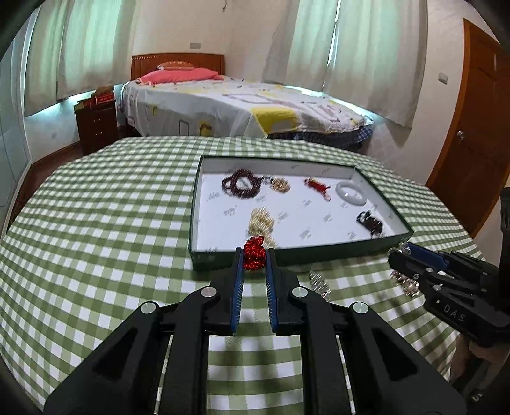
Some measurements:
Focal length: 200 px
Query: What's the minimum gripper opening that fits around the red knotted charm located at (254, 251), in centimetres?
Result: roughly 1.3 cm
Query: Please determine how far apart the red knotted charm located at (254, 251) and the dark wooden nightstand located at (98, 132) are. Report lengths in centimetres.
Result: Best guess: 215.1 cm.
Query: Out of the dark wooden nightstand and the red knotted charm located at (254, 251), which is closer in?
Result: Looks like the red knotted charm.
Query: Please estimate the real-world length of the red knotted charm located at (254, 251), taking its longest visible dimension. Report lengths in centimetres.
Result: About 2.0 cm.
